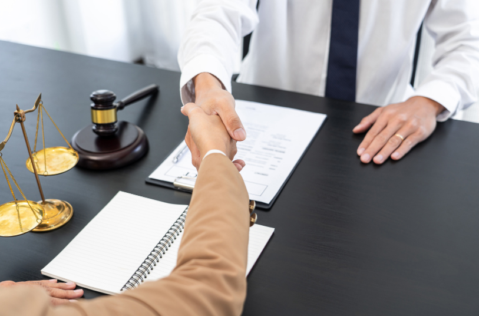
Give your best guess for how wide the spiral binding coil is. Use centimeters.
approximately 1.5 cm

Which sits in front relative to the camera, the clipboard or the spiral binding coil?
the spiral binding coil

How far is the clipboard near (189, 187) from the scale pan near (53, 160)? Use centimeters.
approximately 18.7 cm

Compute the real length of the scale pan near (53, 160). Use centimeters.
approximately 7.0 cm

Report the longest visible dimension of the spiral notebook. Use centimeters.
approximately 29.6 cm

